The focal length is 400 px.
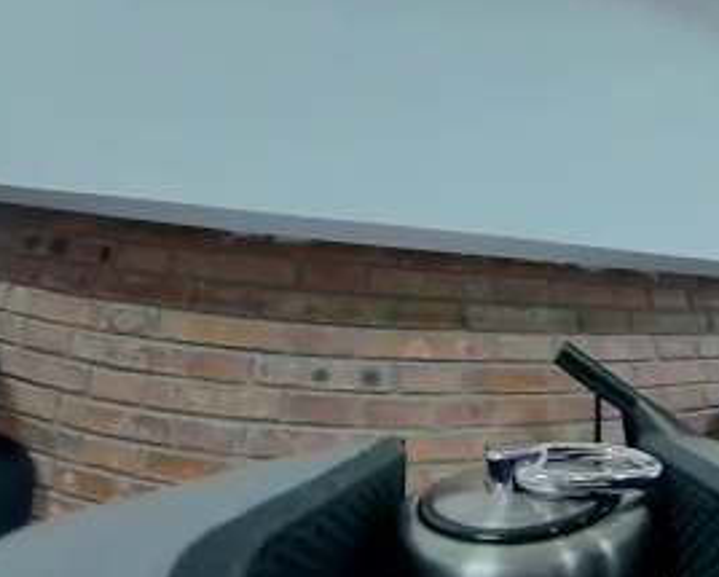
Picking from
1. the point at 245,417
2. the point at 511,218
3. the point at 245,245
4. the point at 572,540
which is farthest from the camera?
the point at 245,245

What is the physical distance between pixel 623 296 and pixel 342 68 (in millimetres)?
750

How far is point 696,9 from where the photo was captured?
2.804 feet

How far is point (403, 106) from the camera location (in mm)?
710

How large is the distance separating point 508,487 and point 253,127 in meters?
0.73

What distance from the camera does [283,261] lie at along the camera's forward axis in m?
0.78

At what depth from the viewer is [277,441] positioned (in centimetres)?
69.1

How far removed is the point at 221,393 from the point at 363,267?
12.87 inches

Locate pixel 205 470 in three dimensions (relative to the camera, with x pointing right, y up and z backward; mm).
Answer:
(-265, -294, -681)

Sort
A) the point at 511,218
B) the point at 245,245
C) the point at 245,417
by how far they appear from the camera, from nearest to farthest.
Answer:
1. the point at 511,218
2. the point at 245,417
3. the point at 245,245

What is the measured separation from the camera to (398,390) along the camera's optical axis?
705 mm

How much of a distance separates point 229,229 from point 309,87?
29.1 cm

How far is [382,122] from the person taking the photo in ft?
2.30

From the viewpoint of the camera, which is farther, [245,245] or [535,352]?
[245,245]

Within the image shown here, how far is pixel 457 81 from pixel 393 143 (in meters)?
0.21

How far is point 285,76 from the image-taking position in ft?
2.40

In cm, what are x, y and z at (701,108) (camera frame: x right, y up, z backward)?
(85.6, 47.7, -72.1)

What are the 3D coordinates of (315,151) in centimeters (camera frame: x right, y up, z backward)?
(-8.2, 22.5, -68.4)

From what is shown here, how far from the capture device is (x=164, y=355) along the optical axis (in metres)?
0.74

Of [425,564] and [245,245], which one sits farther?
[245,245]

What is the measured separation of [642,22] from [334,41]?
35.22 inches

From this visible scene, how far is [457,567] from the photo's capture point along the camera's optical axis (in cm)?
7.0

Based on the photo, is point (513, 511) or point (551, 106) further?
point (551, 106)
